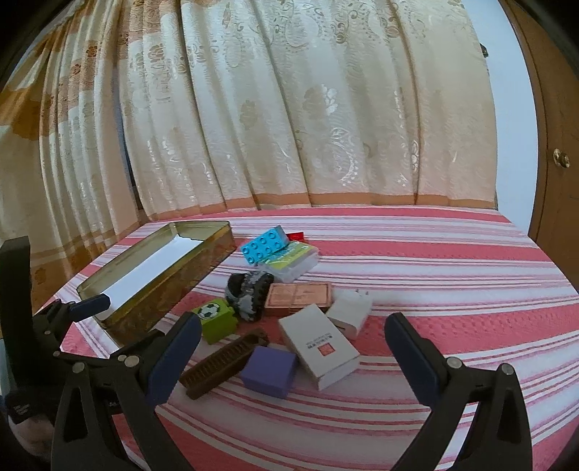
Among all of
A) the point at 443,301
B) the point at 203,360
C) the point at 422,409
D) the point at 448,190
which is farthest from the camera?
the point at 448,190

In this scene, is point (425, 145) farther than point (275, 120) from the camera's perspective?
No

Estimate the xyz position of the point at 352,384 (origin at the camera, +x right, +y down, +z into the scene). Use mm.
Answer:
(50, 112, 156)

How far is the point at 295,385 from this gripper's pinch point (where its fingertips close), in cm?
8.6

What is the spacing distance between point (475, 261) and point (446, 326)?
6.21 inches

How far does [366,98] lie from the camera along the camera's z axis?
39.3 cm

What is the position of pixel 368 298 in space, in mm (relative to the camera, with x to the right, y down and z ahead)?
(80, 51, 219)

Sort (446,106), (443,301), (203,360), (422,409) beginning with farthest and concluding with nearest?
(446,106) > (443,301) > (203,360) > (422,409)

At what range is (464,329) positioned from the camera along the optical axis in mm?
170

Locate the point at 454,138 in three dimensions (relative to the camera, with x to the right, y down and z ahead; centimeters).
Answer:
(37.3, -25.4, 36.1)

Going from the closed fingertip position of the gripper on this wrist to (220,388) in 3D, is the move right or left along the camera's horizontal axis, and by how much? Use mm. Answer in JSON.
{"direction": "left", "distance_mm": 66}

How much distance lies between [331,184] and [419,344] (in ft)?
1.621

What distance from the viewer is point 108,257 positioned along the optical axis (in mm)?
496

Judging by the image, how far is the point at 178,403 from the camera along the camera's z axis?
0.148 metres

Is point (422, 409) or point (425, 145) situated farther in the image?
point (425, 145)

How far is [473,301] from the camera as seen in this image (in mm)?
197

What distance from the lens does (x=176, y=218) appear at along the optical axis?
0.684 metres

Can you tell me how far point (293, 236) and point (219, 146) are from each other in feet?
1.099

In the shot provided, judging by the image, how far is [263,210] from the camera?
1.930ft

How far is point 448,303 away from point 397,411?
0.145m

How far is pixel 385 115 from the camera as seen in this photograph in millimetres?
394

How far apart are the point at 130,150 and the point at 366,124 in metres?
0.770

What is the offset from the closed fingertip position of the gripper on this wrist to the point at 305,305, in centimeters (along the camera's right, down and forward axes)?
(1.3, 2.3, 10.3)

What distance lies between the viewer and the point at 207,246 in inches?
13.34

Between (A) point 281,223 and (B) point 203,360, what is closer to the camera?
(B) point 203,360

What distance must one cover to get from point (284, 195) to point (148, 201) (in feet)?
1.730

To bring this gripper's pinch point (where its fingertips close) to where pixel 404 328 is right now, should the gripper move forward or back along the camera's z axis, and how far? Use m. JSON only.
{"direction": "back", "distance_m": 0.044}
